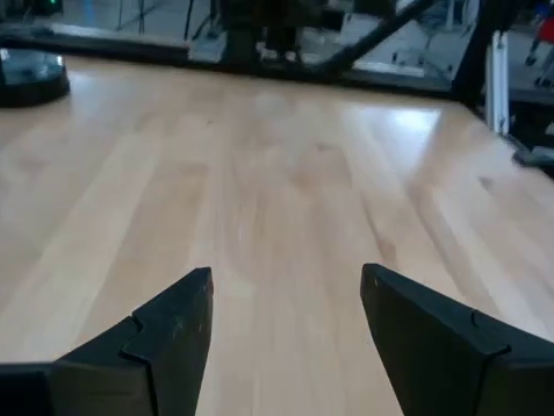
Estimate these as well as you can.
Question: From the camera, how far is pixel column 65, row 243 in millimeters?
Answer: Approx. 243 mm.

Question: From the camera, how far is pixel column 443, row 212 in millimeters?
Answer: Approx. 345 mm.

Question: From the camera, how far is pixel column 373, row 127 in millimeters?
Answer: Approx. 486 mm.

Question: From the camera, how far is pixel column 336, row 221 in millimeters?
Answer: Approx. 309 mm.

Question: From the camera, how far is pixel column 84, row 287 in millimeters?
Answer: Approx. 217 mm.

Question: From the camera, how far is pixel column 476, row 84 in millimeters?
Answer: Approx. 595 mm.

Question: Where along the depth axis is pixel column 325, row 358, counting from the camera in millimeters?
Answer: Approx. 205 mm.

